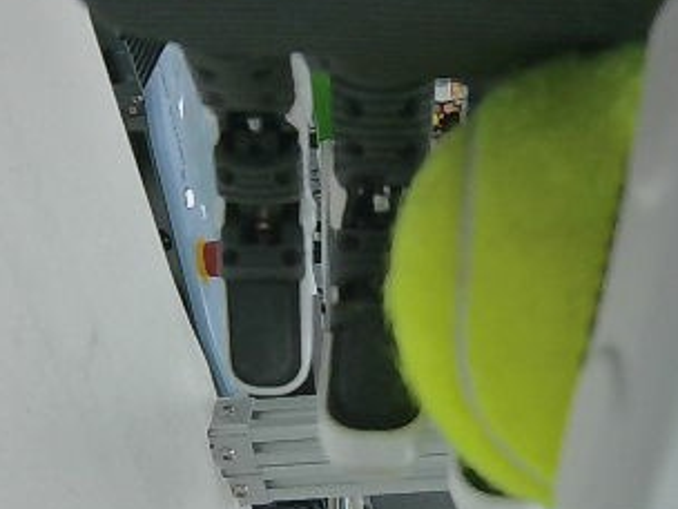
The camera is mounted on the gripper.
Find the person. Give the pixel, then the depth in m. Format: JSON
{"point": null, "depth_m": null}

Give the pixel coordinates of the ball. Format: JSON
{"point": [520, 300]}

